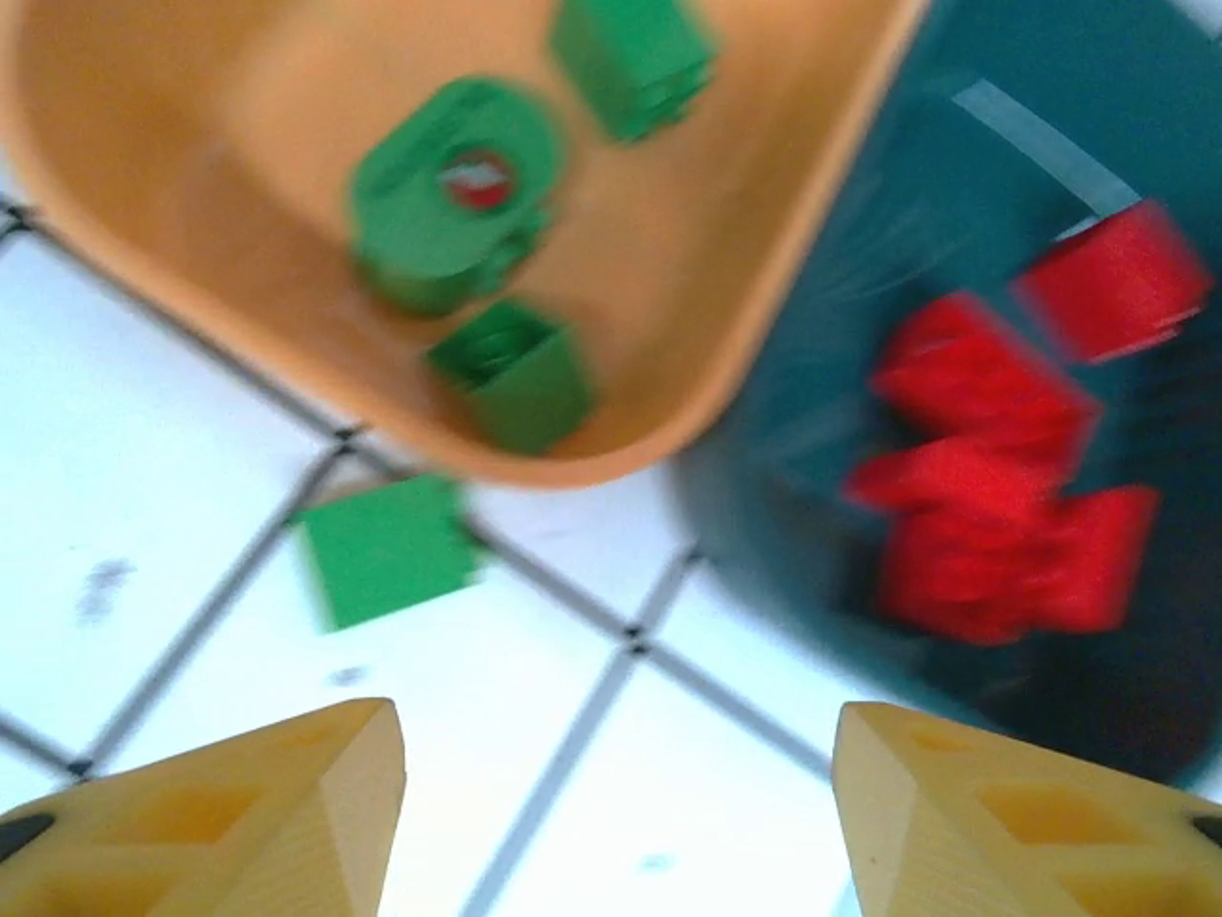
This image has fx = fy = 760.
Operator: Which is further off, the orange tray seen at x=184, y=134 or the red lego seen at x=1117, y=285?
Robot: the red lego
